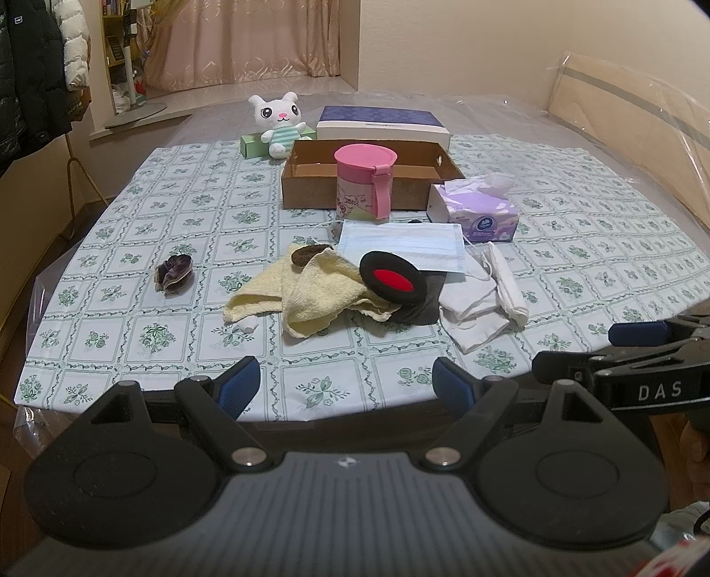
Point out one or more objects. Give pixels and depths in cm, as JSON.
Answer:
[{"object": "white plush toy", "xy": [280, 122], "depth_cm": 72.2}, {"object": "purple scrunchie", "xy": [173, 274], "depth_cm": 40.0}, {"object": "pink lidded cup", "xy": [365, 184], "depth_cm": 45.0}, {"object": "yellow towel", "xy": [302, 289], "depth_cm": 36.9}, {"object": "blue-white box", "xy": [384, 124], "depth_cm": 81.5}, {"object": "blue face mask", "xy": [404, 249], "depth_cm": 44.1}]

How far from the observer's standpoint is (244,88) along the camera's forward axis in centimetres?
169.0

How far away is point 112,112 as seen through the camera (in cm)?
141.1

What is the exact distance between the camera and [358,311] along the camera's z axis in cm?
41.4

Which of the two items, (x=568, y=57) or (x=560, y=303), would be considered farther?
(x=568, y=57)

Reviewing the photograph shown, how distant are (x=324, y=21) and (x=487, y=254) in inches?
82.47

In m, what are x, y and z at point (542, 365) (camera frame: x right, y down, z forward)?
(0.111, 0.048, 0.161)

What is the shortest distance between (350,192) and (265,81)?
188.7 cm

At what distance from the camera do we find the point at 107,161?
138.4 centimetres

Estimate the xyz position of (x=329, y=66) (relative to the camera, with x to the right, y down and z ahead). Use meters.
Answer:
(-0.120, -1.455, 1.905)

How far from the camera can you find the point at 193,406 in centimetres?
7.6

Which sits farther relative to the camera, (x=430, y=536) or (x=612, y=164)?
(x=612, y=164)

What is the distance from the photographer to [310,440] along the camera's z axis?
31.9 centimetres

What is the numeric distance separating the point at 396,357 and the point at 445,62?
1668 mm

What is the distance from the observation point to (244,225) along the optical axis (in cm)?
54.5

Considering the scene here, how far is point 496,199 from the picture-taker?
0.51 meters

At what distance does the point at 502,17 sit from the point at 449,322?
1835 mm

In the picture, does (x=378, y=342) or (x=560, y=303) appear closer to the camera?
(x=378, y=342)
